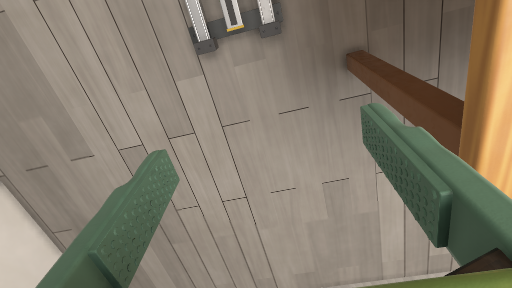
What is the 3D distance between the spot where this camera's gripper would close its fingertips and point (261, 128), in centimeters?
96.5

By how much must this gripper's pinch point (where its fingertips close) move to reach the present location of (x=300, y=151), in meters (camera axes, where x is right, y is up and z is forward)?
(0.188, -0.031, 1.007)

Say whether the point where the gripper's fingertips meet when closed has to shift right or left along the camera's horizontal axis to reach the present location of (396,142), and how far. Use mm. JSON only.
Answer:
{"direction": "right", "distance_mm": 48}

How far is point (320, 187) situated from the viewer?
48.80 inches

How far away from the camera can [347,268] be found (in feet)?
4.90

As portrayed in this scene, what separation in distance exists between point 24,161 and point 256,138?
1068mm

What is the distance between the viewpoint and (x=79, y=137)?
115.6 centimetres

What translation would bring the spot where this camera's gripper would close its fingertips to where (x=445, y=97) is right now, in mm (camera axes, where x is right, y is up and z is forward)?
(342, 86, 343)

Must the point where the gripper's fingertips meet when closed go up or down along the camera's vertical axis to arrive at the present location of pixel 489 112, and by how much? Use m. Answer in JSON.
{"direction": "up", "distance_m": 0.034}

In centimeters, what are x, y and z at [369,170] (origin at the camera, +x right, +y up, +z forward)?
(50.2, -11.7, 118.7)

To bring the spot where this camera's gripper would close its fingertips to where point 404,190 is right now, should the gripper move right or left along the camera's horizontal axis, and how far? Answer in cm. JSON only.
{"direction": "right", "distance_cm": 5.0}

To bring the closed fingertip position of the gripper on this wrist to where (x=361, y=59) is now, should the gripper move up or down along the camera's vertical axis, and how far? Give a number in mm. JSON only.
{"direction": "up", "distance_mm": 267}

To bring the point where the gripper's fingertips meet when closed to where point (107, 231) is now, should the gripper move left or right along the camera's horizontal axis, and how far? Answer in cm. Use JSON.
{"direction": "left", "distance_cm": 5.6}

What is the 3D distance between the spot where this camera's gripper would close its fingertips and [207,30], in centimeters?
86.3

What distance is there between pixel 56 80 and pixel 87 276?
4.033 feet

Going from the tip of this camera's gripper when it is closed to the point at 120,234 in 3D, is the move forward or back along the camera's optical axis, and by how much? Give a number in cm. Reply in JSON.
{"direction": "back", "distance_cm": 4.6}

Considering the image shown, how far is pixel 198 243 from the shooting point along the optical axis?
1439 millimetres

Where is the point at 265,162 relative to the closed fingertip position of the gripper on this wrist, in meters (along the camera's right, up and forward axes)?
(0.038, -0.080, 1.039)

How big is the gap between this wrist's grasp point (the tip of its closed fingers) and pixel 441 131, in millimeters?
426

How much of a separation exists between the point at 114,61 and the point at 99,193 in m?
0.67
